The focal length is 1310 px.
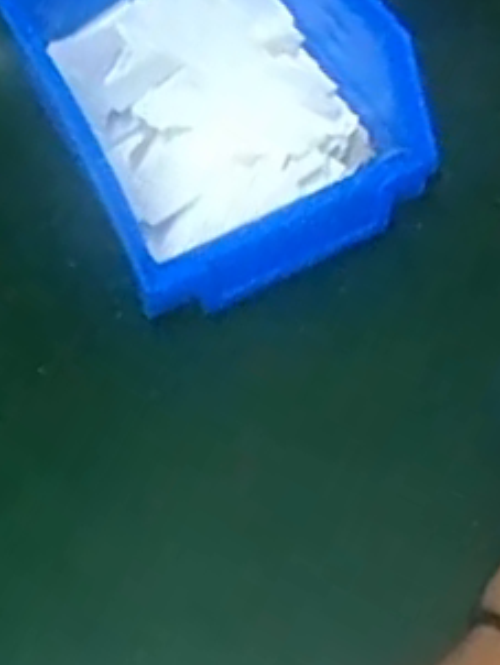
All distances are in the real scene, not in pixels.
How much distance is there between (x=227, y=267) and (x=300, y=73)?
0.079 meters

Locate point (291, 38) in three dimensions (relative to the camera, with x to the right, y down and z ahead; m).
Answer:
(0.014, -0.102, 0.449)

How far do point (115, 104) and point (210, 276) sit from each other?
0.279 ft

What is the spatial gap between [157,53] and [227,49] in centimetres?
2.5

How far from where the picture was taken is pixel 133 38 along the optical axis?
0.459 metres

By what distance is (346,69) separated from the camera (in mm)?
435

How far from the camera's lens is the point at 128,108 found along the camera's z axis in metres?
0.439

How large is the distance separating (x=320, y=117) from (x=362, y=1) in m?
0.045

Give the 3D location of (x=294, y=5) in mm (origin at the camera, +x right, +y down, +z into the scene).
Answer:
(15, -113, 448)

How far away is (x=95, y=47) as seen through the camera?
1.526 feet

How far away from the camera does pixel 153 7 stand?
463mm

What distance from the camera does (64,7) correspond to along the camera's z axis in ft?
1.538

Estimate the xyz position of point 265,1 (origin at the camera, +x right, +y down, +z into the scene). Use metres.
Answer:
(0.006, -0.118, 0.458)

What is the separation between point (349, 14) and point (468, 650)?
0.650 ft

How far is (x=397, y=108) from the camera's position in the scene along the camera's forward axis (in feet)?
1.350

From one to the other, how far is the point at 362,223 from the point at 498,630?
5.46 inches

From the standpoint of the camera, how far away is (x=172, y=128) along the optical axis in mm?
438

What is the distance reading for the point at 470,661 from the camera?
335 millimetres
